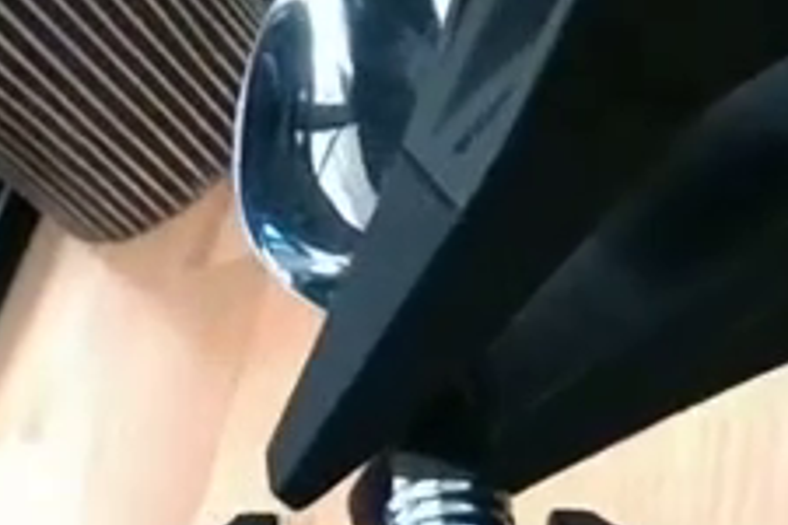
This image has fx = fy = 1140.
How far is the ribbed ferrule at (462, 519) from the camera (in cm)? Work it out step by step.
True size ≈ 1.3 cm
Edges: (386, 519), (513, 519)
Size in the image = 513 - 386 = 127 px
Distance = focal length · true size / size in the image = 1140 · 1.3 / 127 = 11.7 cm
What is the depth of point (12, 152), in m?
0.442
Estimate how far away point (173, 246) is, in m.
0.454
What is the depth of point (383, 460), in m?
0.121
